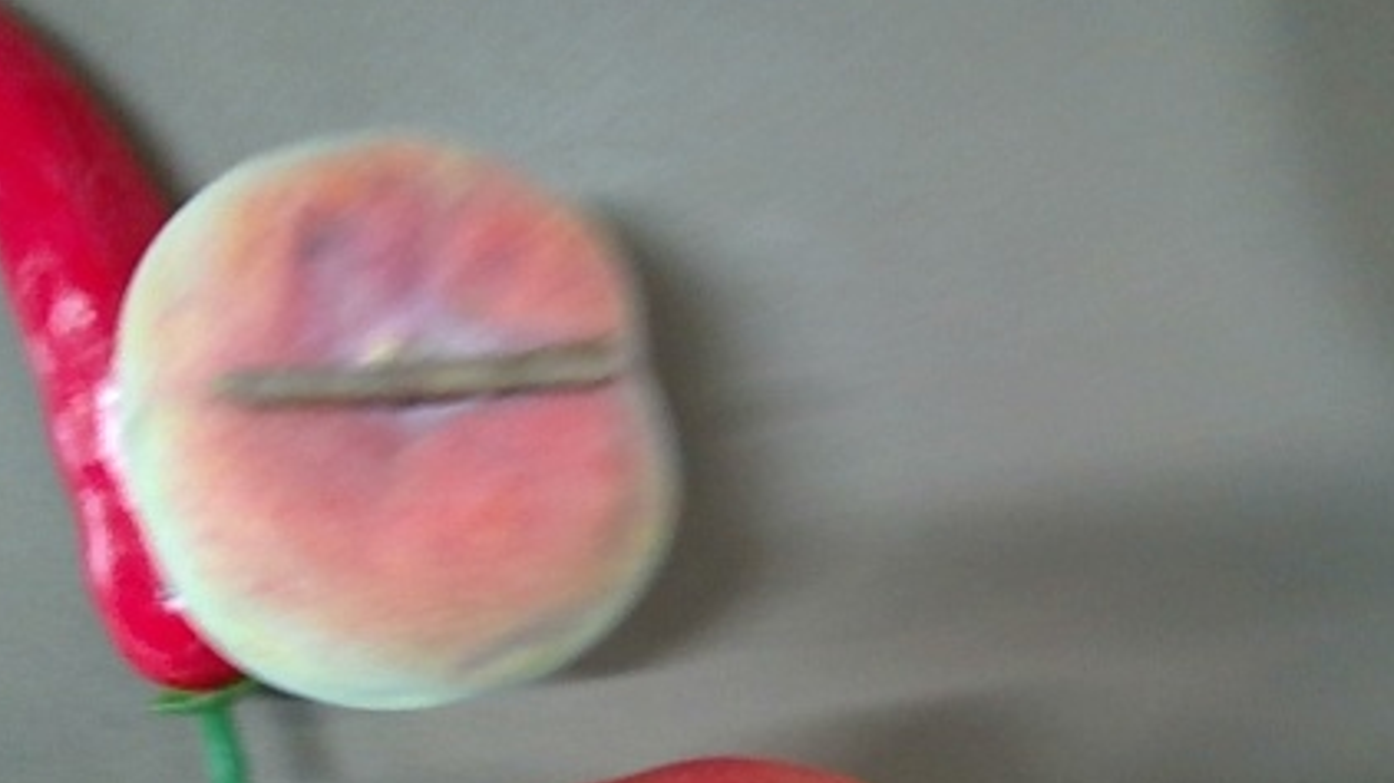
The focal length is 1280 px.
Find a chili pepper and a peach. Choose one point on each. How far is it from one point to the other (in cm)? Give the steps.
Chili pepper: pixel (71, 206), depth ~ 20.8 cm
Peach: pixel (391, 431), depth ~ 16.2 cm
Difference in the image plane ~ 7.9 cm
Depth difference = 20.8 - 16.2 = 4.6 cm
Straight-line distance = sqrt(difference in the image plane**2 + depth difference**2) = sqrt(7.9**2 + 4.6**2) = 9.1 cm
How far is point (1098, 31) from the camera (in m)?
0.212
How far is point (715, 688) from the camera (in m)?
0.230
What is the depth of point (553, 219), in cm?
17.5
